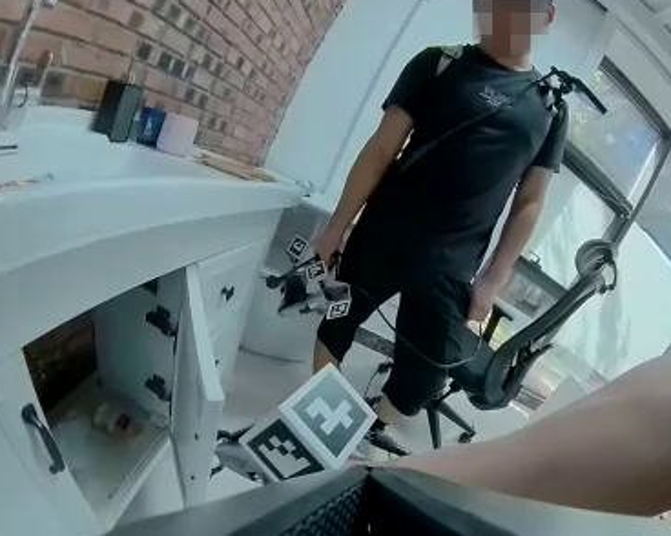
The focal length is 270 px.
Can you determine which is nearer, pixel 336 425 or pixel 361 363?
pixel 336 425

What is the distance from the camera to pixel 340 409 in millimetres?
196

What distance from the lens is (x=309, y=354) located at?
130.2 centimetres

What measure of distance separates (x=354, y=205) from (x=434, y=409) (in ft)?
3.530

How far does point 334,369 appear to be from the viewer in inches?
8.72

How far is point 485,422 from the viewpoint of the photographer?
1.494 m

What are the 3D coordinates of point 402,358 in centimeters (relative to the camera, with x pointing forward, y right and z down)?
(87.7, 22.5, 30.2)

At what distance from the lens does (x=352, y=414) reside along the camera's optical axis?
19.9 centimetres

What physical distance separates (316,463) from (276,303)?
103.0 cm

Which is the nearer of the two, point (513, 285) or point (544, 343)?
point (544, 343)

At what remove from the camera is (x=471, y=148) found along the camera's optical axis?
0.681 meters

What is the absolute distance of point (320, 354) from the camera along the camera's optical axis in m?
0.983

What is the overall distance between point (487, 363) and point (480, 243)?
0.472 metres

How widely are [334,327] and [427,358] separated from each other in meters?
0.336

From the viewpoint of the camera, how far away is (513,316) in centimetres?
133.2

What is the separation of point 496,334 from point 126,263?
1.665m

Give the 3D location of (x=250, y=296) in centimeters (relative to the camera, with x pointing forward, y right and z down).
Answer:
(82.0, -25.4, 7.9)

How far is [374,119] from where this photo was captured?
1.457 m

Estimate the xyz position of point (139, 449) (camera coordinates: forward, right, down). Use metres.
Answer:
(0.474, -0.463, 0.377)

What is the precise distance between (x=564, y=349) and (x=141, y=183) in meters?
2.852

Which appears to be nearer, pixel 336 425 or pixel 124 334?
pixel 336 425

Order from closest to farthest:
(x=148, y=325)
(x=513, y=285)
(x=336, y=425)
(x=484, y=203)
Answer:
(x=336, y=425)
(x=148, y=325)
(x=484, y=203)
(x=513, y=285)

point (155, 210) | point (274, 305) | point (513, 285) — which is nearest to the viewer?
point (155, 210)
